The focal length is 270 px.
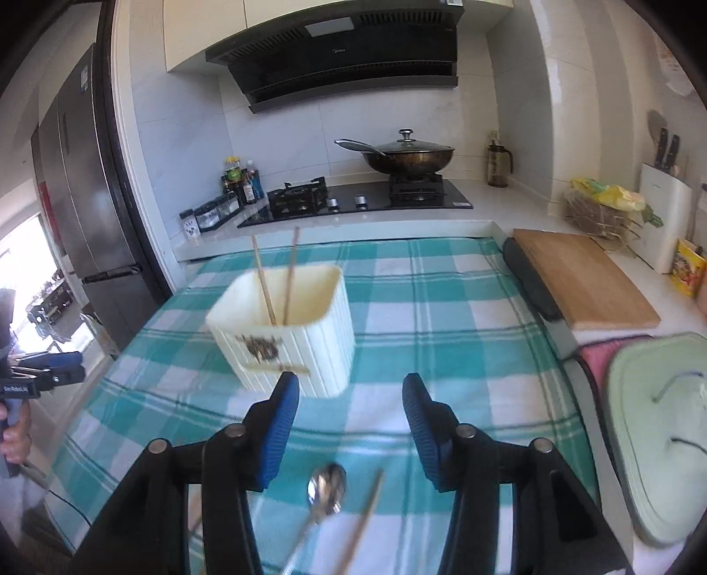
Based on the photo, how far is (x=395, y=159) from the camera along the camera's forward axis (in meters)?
0.713

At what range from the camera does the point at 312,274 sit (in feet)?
1.199

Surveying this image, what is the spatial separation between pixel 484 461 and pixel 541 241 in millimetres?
542

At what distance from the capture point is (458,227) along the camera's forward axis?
0.626 meters

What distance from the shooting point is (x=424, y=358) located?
0.364 m

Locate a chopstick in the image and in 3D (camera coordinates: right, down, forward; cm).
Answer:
(362, 523), at (1.3, 21.0, 20.1)

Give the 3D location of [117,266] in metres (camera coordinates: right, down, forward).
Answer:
(-1.006, -0.172, 0.853)

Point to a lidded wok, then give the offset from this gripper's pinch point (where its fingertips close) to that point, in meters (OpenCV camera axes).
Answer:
[408, 157], offset (0.174, -0.474, 0.575)

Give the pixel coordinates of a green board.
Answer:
(659, 442)

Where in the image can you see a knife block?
(663, 221)

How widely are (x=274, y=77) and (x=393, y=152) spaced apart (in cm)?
62.5

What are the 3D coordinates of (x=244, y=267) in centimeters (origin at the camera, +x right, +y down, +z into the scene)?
(-28.4, -10.3, 69.4)

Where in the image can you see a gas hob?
(353, 200)

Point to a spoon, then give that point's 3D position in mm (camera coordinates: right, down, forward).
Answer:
[328, 486], at (-21, 176, 222)

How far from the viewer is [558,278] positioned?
0.332 m

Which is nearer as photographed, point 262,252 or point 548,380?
point 548,380

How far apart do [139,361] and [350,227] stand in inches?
23.53

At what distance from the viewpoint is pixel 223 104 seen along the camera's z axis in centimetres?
94.9

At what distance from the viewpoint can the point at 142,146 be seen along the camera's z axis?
0.585 metres

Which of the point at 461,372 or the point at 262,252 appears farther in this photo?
the point at 262,252

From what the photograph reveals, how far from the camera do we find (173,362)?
0.426 meters

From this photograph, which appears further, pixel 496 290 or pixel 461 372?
pixel 496 290

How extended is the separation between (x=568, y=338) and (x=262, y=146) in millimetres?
1336
